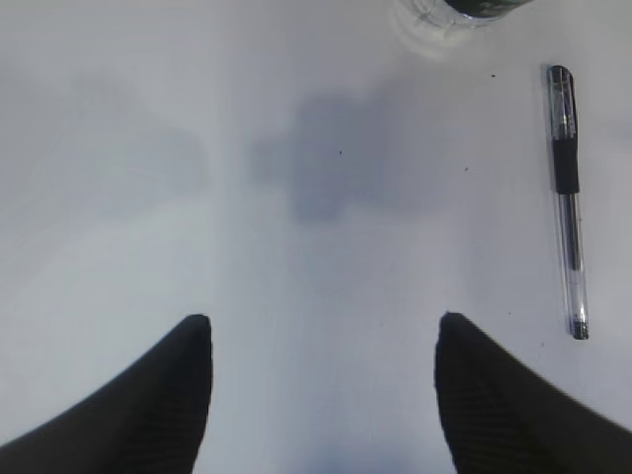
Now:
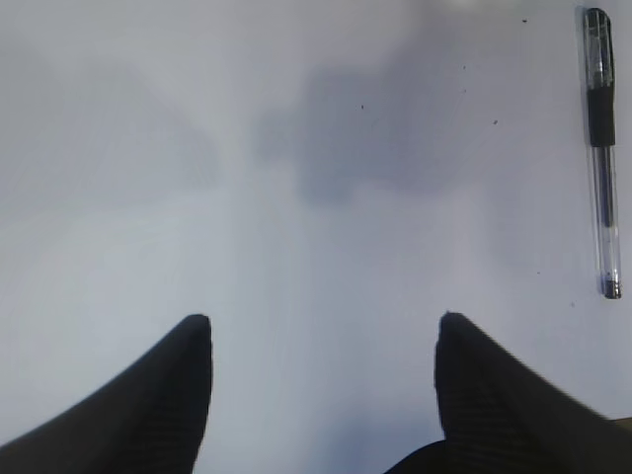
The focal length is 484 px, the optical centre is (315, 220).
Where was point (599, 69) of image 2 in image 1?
[563, 122]
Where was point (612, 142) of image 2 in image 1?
[577, 190]
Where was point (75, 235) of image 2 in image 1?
[54, 273]
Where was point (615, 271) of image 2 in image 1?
[582, 312]
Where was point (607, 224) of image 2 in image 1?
[574, 267]
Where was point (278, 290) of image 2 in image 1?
[257, 330]
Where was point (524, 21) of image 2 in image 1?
[493, 76]
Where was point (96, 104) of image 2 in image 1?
[81, 145]
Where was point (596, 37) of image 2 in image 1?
[560, 92]
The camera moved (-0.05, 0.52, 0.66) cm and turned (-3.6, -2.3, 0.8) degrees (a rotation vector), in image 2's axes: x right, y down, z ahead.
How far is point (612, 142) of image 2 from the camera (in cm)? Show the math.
In image 1: (577, 190)
Lens distortion: small
Corrected for the turn = (577, 190) rotated by (3.6, 2.3, -0.8) degrees = (604, 154)
Shift in y = 154 - 142 = 12 px
Pixels from centre = 154 - 220 = -66 px
Depth = (focal length · move down - pixels from centre · move ahead) / shift = (484 · 0.52 - (-66) · 0.66) / 12 = (251.68 - (-43.56)) / 12 = 295.24 / 12 = 24.6 cm
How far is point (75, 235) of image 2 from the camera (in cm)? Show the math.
In image 1: (54, 273)
Lens distortion: small
Corrected for the turn = (54, 273) rotated by (3.6, 2.3, -0.8) degrees = (80, 245)
Shift in y = 245 - 235 = 10 px
Pixels from centre = 245 - 220 = 25 px
Depth = (focal length · move down - pixels from centre · move ahead) / shift = (484 · 0.52 - 25 · 0.66) / 10 = (251.68 - 16.5) / 10 = 235.18 / 10 = 23.5 cm
